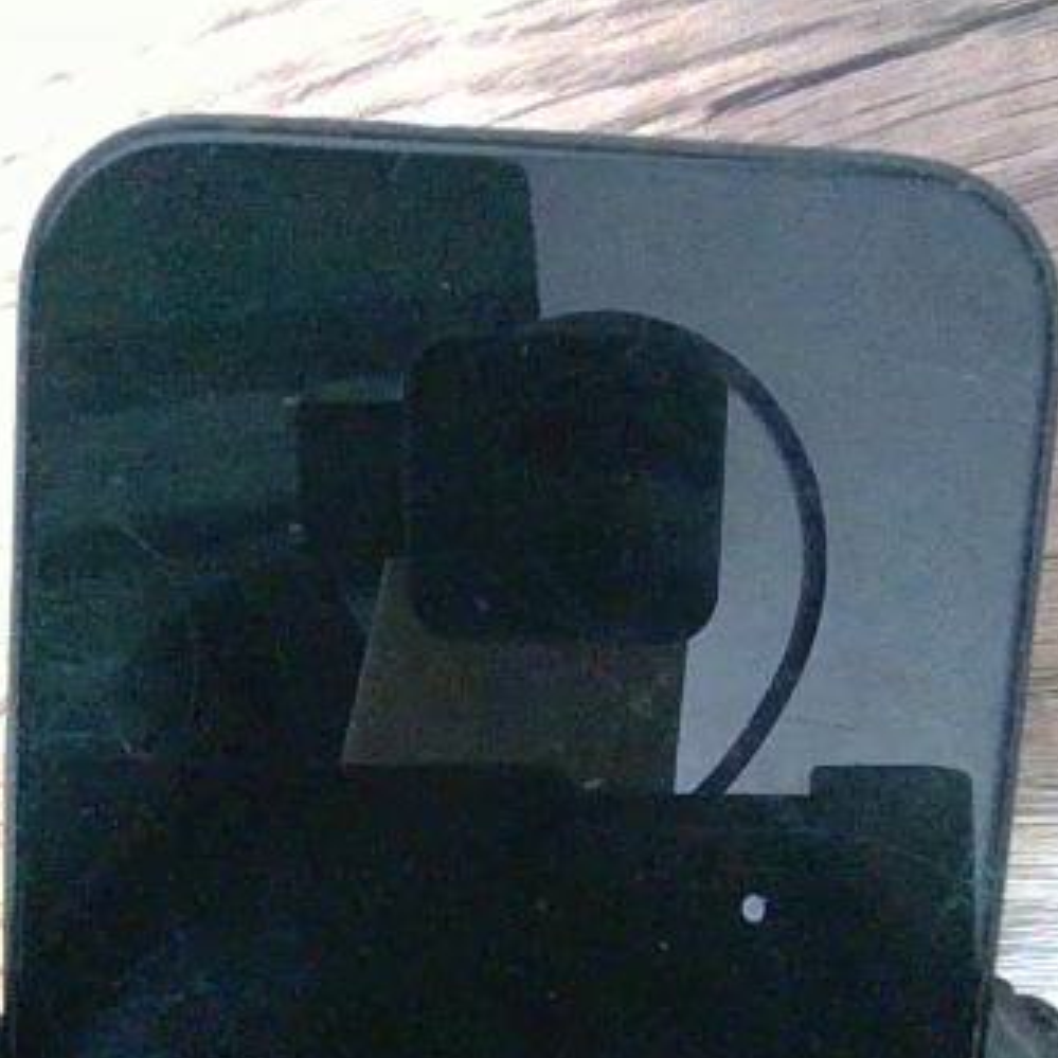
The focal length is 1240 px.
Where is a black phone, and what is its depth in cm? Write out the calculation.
Location: (525, 522)
Edge pixels: (11, 746), (1011, 769)
Size in the image = √((1011 - 11)² + (769 - 746)²) = 1000 px
Actual size ≈ 7.0 cm
Distance = focal length · actual size / size in the image = 1240 · 7.0 / 1000 = 8.7 cm
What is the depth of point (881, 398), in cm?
8.4
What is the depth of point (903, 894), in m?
0.087
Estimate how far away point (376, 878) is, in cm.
8.7
